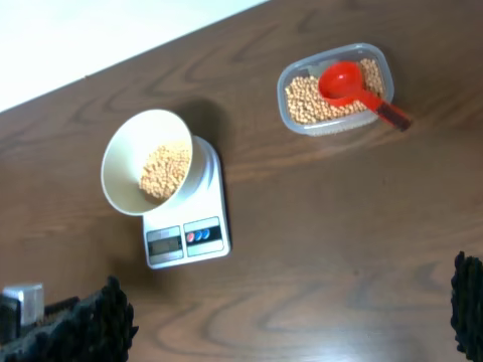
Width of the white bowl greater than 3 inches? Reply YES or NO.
YES

